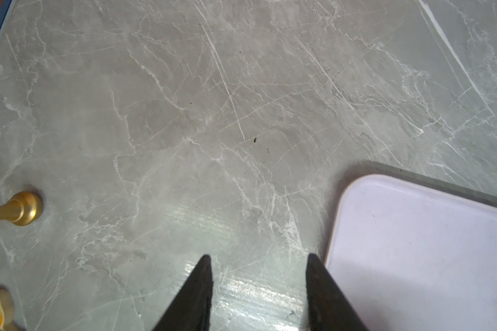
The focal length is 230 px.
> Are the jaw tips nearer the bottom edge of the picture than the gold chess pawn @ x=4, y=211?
Yes
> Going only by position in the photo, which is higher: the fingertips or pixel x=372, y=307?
The fingertips
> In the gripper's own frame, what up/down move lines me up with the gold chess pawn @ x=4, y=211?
Down 5.3 cm
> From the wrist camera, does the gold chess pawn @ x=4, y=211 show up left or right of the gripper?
Left
